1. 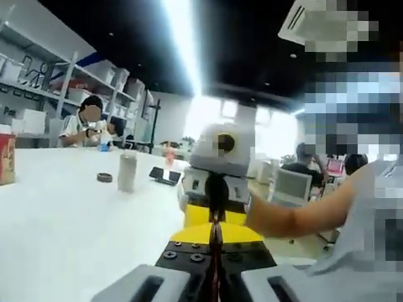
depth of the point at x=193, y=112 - 15.6 feet
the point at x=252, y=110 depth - 15.1 feet
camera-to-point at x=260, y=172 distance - 14.7 feet
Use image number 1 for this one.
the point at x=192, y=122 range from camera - 15.5 feet
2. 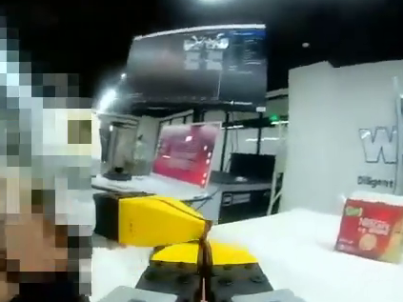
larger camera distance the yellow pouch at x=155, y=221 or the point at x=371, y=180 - the point at x=371, y=180
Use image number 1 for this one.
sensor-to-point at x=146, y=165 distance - 4.4 feet
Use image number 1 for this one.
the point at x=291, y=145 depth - 14.5 feet
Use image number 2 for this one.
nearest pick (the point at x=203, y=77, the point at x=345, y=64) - the point at x=203, y=77
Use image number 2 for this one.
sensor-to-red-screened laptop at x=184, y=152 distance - 2.5 feet
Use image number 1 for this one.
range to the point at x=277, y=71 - 9.5 feet
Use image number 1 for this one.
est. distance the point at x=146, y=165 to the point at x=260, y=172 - 12.2 feet
